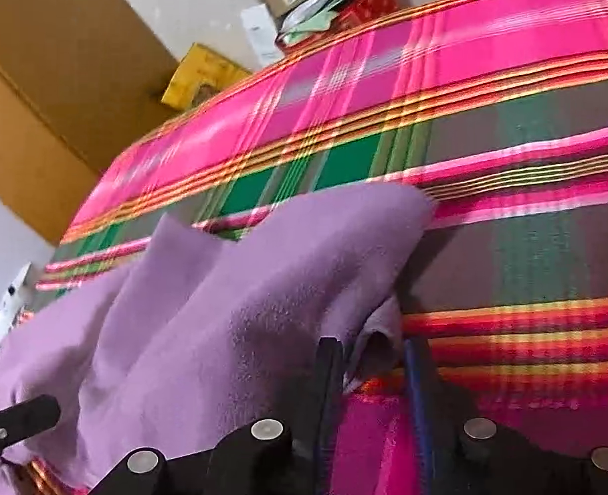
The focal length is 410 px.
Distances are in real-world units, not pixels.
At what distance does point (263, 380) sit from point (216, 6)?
1.369m

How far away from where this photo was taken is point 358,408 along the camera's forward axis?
0.434 feet

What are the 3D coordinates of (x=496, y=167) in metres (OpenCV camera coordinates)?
(0.079, -0.034, 0.156)

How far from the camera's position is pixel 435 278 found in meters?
0.144

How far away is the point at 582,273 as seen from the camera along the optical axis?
109 mm

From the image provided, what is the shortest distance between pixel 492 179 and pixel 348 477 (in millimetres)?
126

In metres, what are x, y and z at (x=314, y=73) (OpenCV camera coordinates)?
(0.005, -0.145, 0.326)

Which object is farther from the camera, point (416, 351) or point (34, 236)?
point (34, 236)

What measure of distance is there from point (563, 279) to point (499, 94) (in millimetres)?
115

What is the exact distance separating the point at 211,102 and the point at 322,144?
10.23 inches

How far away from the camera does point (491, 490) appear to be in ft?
0.186

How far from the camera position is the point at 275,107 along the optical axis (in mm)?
330

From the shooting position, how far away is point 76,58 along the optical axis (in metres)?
1.077

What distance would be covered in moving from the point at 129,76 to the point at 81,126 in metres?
0.273

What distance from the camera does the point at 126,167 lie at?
526 mm

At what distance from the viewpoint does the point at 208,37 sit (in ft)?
4.253

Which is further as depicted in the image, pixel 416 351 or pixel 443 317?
pixel 443 317

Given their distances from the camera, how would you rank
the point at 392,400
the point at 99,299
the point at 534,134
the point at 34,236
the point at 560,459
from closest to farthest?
the point at 560,459, the point at 392,400, the point at 534,134, the point at 99,299, the point at 34,236

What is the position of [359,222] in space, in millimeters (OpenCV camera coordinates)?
(21, -9, 153)

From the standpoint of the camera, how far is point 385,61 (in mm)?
273

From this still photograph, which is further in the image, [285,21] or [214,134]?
[285,21]

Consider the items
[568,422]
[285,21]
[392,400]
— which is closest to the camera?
[568,422]

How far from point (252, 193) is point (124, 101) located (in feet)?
3.979
